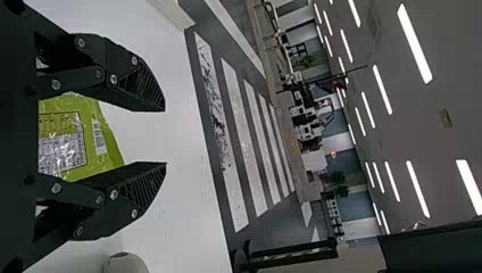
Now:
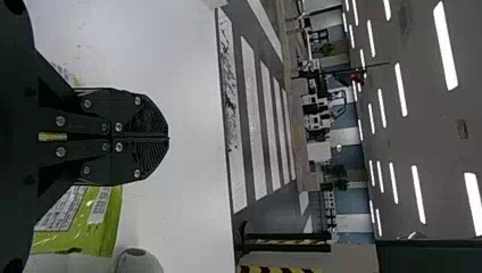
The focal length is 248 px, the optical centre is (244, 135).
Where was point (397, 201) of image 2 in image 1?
[398, 199]
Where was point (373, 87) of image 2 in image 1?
[356, 90]
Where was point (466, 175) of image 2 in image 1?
[458, 162]
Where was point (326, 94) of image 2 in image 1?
[313, 104]
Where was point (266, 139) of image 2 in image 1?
[259, 154]
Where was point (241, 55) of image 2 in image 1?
[223, 76]
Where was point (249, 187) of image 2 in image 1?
[248, 204]
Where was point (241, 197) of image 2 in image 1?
[241, 215]
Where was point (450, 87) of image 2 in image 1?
[426, 80]
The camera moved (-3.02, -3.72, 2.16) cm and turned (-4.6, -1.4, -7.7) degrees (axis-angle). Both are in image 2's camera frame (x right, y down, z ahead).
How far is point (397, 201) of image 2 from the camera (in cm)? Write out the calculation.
Same point in image 1: (398, 199)
Lens distortion: small
With the camera's turn undone = (398, 199) rotated by (4.6, 1.4, 7.7) degrees = (395, 199)
Shift in x = 395 - 397 = -2 px, too small to triangulate
Depth ≈ 746.3 cm
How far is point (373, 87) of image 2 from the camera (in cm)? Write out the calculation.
Same point in image 1: (356, 90)
Lens distortion: small
With the camera's turn undone = (356, 90) rotated by (4.6, 1.4, 7.7) degrees = (372, 85)
Shift in y = 85 - 87 = -2 px, too small to triangulate
Depth ≈ 876.8 cm
